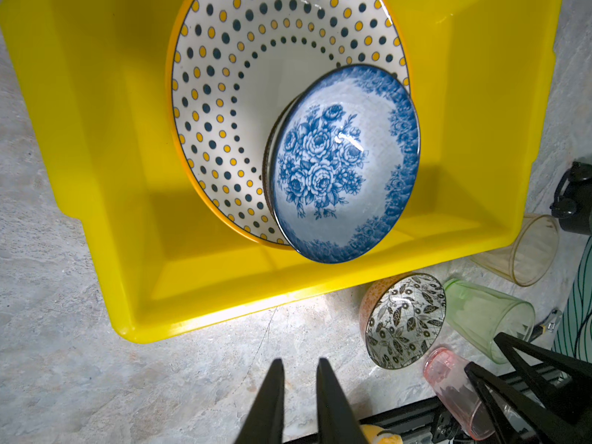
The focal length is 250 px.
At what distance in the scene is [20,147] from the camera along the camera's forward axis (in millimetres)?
191

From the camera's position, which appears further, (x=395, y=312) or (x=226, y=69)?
(x=395, y=312)

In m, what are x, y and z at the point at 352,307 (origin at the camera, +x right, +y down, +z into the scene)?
(0.076, 0.108, 0.332)

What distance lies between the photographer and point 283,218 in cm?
16.4

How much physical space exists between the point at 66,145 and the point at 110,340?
0.636 ft

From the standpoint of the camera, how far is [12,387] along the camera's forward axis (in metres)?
0.219

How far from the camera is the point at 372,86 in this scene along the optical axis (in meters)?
0.156

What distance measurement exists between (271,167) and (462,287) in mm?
358

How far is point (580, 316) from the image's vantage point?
55.0 cm

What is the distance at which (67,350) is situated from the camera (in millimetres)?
228

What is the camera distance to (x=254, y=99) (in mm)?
203

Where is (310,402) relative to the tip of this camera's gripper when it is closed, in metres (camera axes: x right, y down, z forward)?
(0.019, 0.180, 0.246)

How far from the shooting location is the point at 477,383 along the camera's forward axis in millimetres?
237

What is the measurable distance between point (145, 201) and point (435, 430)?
22.52 inches

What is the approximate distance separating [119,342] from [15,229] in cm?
12.3

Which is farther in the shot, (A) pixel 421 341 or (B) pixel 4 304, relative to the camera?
(A) pixel 421 341

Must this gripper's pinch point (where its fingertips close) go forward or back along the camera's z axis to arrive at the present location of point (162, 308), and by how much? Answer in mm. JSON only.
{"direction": "forward", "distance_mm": 74}

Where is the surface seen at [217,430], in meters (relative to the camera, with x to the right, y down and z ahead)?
(-0.095, 0.237, 0.298)

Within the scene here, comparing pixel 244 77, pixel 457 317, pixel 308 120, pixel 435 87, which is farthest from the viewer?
pixel 457 317

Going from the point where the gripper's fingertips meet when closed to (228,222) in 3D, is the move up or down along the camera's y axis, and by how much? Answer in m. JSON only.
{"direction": "up", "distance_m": 0.053}

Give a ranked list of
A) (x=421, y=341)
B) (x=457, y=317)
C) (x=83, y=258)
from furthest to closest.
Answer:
(x=457, y=317) → (x=421, y=341) → (x=83, y=258)

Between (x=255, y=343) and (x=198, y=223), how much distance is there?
0.491 feet

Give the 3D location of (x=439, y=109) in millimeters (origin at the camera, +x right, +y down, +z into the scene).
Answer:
(175, -128, 304)

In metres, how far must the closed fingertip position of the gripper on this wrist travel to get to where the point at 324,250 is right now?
0.094

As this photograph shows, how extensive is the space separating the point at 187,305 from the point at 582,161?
0.656 meters

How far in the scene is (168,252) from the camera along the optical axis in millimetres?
232

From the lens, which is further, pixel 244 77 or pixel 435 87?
pixel 435 87
